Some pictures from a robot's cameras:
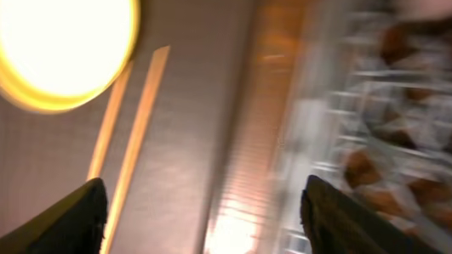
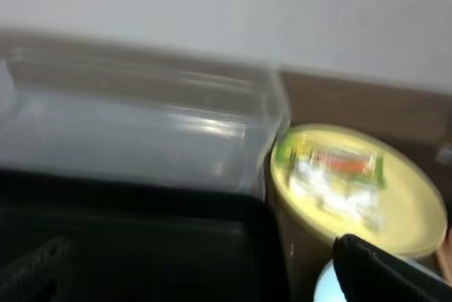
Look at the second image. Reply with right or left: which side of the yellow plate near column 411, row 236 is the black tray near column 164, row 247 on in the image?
left
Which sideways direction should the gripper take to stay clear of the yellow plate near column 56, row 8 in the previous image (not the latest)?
right
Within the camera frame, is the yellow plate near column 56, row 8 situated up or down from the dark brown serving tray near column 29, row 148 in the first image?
up
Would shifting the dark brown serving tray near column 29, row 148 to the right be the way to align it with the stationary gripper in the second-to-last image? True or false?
true
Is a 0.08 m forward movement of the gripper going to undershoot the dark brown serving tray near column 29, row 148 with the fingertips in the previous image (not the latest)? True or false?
true
